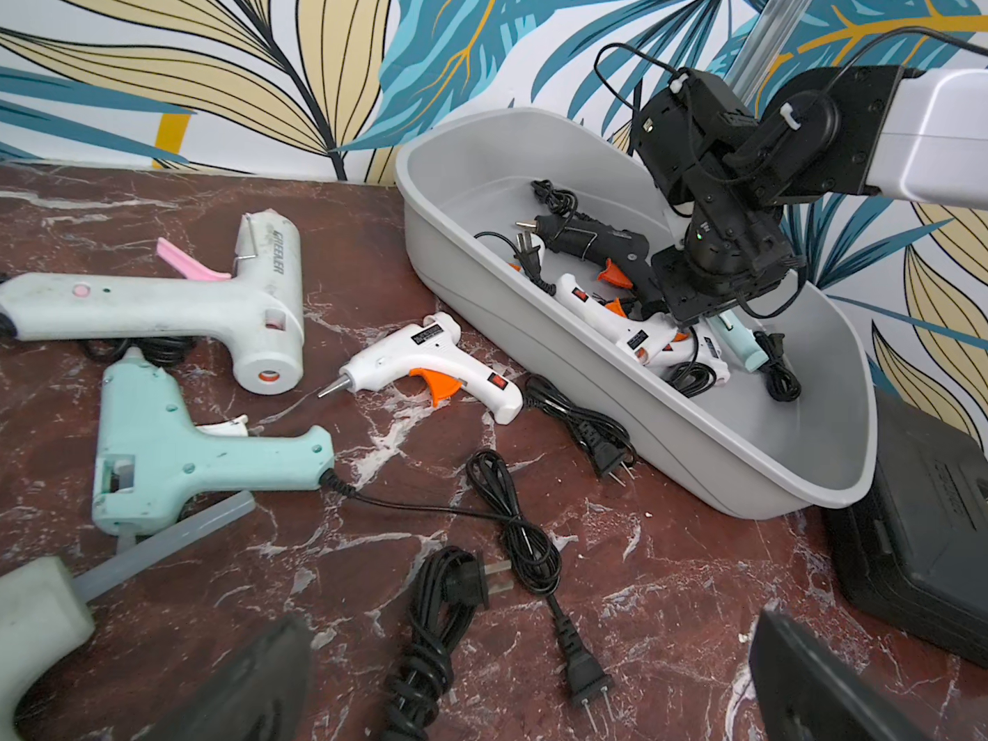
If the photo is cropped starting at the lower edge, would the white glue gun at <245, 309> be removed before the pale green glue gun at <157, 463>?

no

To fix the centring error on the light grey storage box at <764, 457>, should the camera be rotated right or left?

right

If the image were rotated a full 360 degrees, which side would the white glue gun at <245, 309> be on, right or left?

left

